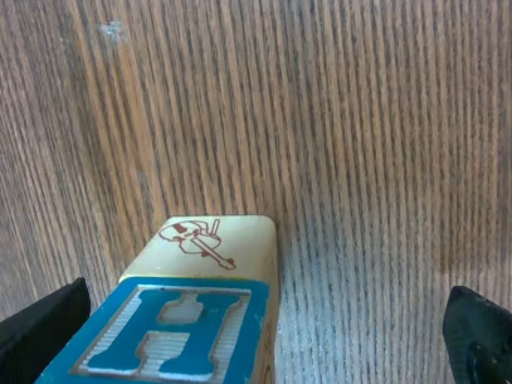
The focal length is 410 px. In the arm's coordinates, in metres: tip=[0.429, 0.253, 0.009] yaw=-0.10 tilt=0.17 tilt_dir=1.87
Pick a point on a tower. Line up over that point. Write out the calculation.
Tower: at (188, 307)
Going straight down, the gripper lands at: (271, 262)
Gap right in the picture ≈ -0.013 m
Gap up in the picture ≈ 0.015 m, after correcting for the viewing angle (in raw pixels, the point is below the landing spot)
Picture right, in the arm's axes = (cos(yaw), sin(yaw)) = (cos(-0.10), sin(-0.10)) = (0.995, -0.100)
Picture up, in the arm's axes = (-sin(yaw), cos(yaw)) = (0.100, 0.995)
Move = gap right * picture right + gap up * picture up = -0.013 * (0.995, -0.100) + 0.015 * (0.100, 0.995) = (-0.011, 0.016) m
New position = tip + move = (0.429, 0.253) + (-0.011, 0.016) = (0.418, 0.269) m
Distance to move = sqrt((-0.011)^2 + 0.016^2) = 0.019 m
Lined up before moving (within 0.02 m)? 0.019 < 0.02, so yes
